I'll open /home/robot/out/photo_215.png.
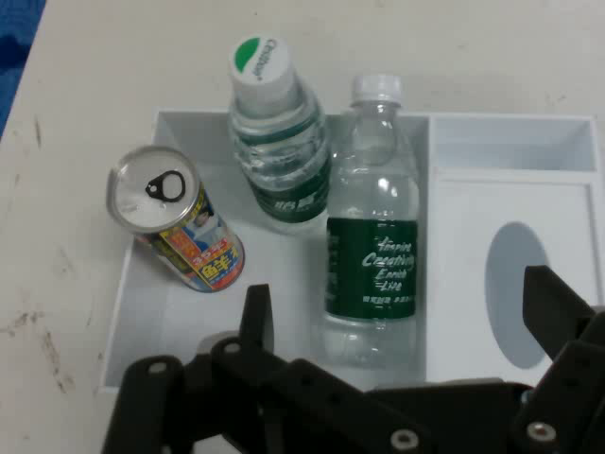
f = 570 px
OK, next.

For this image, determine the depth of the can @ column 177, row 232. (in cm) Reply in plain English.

It's 32.4 cm away.

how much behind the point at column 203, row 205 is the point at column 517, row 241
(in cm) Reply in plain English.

by 8.4 cm

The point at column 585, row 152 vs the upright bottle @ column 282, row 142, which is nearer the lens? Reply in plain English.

The upright bottle @ column 282, row 142 is the nearer one.

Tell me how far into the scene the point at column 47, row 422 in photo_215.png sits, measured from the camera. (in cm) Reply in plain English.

Looks like 41.8 cm.

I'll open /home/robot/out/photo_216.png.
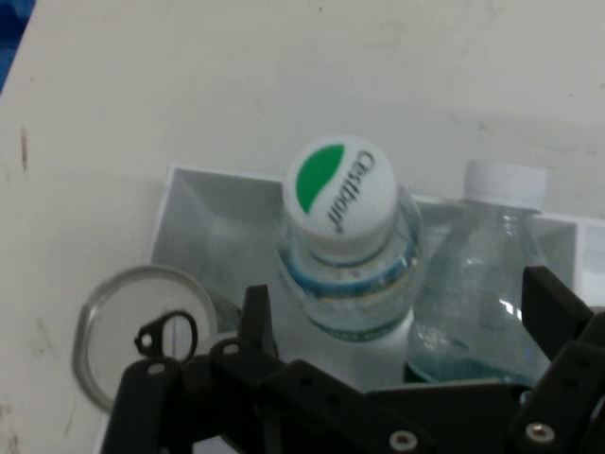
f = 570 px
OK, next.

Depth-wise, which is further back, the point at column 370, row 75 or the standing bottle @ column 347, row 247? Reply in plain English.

The point at column 370, row 75 is the more distant one.

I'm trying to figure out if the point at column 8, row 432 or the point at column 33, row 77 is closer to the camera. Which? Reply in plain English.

The point at column 8, row 432, by the look of it.

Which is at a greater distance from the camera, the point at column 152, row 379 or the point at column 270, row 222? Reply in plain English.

The point at column 270, row 222, I'd say.

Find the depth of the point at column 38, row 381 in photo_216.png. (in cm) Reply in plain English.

I'd estimate 34.3 cm.

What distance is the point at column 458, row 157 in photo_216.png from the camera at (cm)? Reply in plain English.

The camera is 35.1 cm from the point at column 458, row 157 in photo_216.png.

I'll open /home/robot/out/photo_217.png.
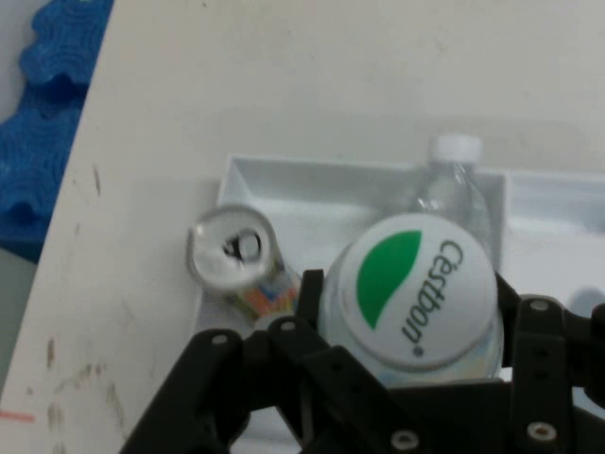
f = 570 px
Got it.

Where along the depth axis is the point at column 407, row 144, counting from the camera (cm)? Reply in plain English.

48.3 cm, roughly.

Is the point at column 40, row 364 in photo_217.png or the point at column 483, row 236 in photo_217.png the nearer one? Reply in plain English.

The point at column 483, row 236 in photo_217.png is the nearer one.

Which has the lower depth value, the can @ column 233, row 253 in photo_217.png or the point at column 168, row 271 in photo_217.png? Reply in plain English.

The can @ column 233, row 253 in photo_217.png, I think.

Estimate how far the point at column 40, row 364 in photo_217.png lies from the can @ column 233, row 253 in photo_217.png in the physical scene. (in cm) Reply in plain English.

My estimate is 24.2 cm.

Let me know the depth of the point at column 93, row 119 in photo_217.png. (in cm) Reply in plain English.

I'd say 54.5 cm.

